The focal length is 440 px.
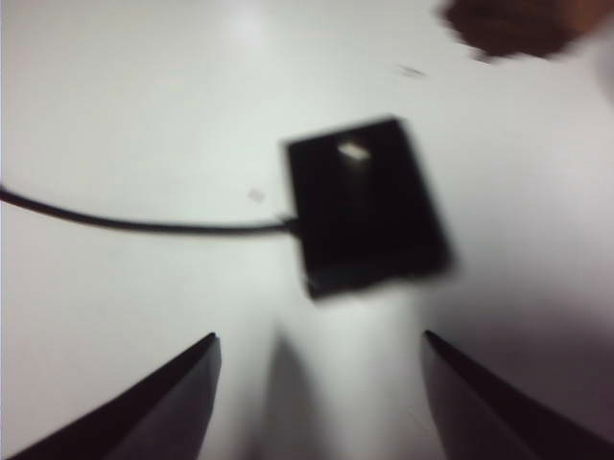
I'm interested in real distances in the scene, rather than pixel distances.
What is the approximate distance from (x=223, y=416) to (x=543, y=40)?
234 mm

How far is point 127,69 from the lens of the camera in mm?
278

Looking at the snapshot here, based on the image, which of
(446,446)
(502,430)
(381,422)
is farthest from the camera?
(381,422)

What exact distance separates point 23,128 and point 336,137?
0.645ft

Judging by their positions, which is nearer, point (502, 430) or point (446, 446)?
point (502, 430)

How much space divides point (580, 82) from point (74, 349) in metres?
0.256

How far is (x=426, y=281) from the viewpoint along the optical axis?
0.565 ft

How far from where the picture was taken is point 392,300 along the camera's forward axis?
0.558ft

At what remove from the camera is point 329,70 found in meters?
0.240

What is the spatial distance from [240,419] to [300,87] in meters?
0.167

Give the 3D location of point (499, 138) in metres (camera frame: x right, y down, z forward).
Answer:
(0.085, -0.041, 0.199)

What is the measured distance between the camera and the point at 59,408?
0.167 meters

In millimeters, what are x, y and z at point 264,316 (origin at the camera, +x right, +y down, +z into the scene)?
(-19, 35, 173)

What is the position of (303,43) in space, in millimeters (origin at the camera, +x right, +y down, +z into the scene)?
(-5, -109, 256)

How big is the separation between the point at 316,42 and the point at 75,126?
0.149 metres

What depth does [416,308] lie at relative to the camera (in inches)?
6.59

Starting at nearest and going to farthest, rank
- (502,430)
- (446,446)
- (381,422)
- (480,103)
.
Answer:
(502,430), (446,446), (381,422), (480,103)

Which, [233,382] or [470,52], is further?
[470,52]

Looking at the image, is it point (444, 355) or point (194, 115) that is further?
point (194, 115)

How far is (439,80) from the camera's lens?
0.222m

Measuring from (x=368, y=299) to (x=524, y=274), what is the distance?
0.060 m

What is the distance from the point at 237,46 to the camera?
0.269 m

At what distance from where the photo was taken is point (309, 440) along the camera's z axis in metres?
0.152
